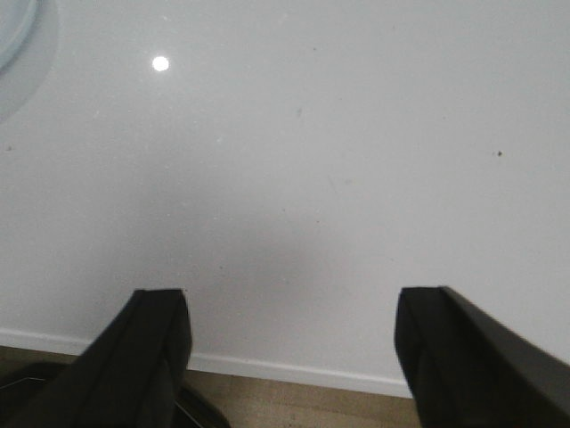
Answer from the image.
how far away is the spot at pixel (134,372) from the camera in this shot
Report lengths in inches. 3.1 inches
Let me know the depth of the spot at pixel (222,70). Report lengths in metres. 0.325 metres
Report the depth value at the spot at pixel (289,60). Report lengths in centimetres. 33.2 centimetres
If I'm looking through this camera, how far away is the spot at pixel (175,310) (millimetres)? 98 millimetres
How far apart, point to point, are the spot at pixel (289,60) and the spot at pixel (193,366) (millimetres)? 225 millimetres
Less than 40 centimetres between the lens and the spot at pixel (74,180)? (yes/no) yes
